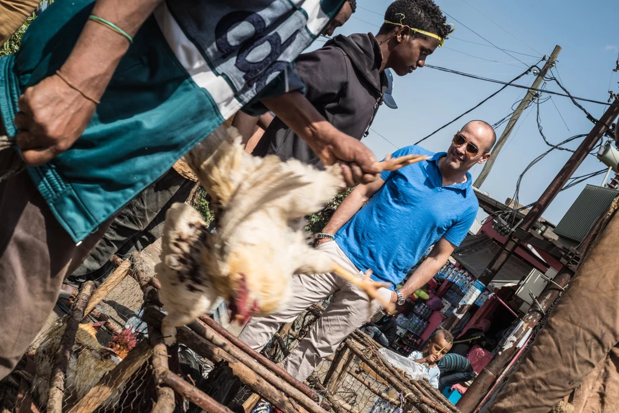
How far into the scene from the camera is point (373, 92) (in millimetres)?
2805

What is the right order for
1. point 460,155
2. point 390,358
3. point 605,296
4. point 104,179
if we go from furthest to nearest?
point 390,358 → point 460,155 → point 605,296 → point 104,179

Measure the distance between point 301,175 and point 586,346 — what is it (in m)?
1.59

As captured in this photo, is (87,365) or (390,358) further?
(390,358)

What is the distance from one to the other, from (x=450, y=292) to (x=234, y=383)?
37.1 feet

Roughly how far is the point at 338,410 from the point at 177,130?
5.70 ft

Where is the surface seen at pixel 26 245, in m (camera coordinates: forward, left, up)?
(1.21, 0.72, -0.10)

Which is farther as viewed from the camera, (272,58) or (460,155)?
(460,155)

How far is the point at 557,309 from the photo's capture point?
7.55 feet

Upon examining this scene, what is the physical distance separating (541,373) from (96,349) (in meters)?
2.14

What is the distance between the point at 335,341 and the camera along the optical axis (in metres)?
3.11

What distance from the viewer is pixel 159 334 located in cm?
162

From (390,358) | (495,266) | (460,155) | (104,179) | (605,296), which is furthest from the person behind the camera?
(495,266)

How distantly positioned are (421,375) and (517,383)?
7.96 feet

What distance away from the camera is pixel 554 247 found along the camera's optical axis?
1120 cm

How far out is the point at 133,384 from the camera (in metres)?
1.86

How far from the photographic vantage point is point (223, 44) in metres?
1.25

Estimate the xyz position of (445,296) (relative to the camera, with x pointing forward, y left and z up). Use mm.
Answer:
(12602, -3595, -2386)

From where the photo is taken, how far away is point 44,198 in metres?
1.19

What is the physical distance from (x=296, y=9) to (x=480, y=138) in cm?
247

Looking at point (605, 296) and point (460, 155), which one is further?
point (460, 155)

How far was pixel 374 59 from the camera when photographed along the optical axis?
9.24ft

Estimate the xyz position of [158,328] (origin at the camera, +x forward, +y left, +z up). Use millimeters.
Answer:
(1634, 518, -417)
